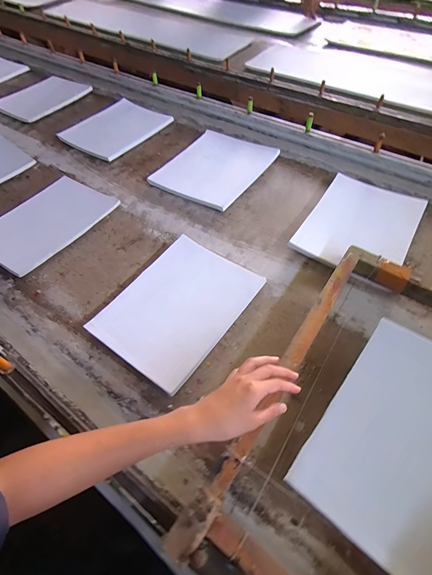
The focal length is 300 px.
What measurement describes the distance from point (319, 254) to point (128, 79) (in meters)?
1.04

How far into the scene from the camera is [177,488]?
39.6cm

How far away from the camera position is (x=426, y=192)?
28.52 inches

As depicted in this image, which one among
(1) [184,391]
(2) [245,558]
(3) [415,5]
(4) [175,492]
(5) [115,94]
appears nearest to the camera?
(2) [245,558]

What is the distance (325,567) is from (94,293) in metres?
0.53

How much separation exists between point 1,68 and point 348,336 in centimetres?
161.5

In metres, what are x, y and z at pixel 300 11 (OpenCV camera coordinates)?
(0.470, -1.550, 1.669)

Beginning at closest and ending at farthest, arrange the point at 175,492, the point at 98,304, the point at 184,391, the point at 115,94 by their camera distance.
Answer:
the point at 175,492 < the point at 184,391 < the point at 98,304 < the point at 115,94

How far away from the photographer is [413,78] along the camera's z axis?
1100 millimetres

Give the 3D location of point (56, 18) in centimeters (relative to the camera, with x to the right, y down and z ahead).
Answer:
(-98.4, -167.0, 184.6)

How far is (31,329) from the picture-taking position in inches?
21.06

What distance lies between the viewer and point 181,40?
1.63m

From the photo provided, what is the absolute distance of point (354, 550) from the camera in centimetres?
35.2

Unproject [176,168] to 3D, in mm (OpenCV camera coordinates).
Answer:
(-102, -313, 782)

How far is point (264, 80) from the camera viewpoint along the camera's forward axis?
3.962ft

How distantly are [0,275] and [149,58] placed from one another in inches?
55.14

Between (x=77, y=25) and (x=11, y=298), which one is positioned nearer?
(x=11, y=298)

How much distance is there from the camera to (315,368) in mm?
482

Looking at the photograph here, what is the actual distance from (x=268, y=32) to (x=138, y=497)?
2041mm

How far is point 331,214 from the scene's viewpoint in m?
0.64

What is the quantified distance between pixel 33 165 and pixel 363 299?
2.932ft

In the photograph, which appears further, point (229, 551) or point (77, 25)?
point (77, 25)

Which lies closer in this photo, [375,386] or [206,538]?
[206,538]
